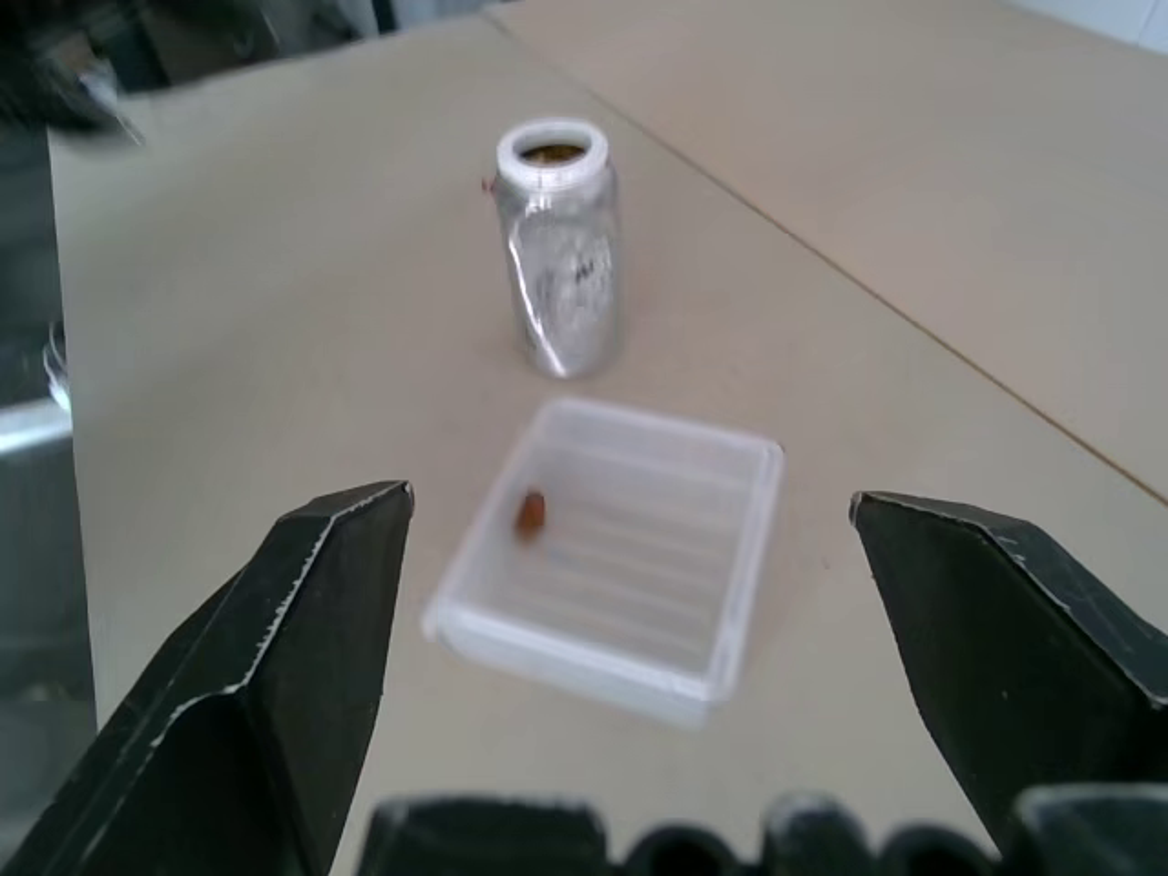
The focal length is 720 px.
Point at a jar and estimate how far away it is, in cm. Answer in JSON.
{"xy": [553, 187], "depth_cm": 29.3}
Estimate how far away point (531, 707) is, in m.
0.25
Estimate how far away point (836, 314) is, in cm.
37.9
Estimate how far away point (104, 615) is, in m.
0.29
